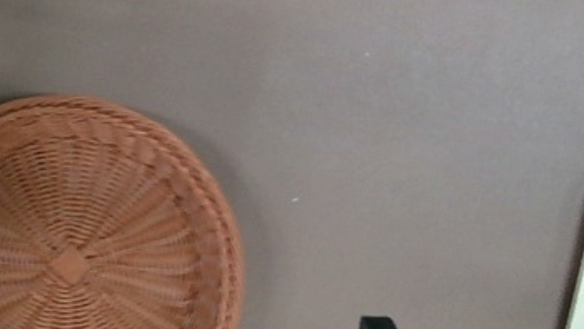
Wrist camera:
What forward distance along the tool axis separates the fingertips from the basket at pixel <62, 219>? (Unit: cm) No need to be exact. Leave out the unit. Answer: 38
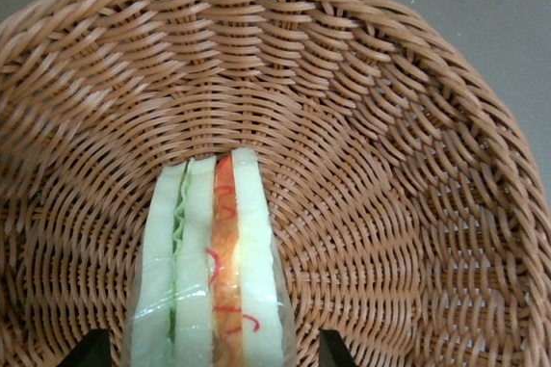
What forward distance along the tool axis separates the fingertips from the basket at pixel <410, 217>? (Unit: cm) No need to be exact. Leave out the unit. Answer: 5
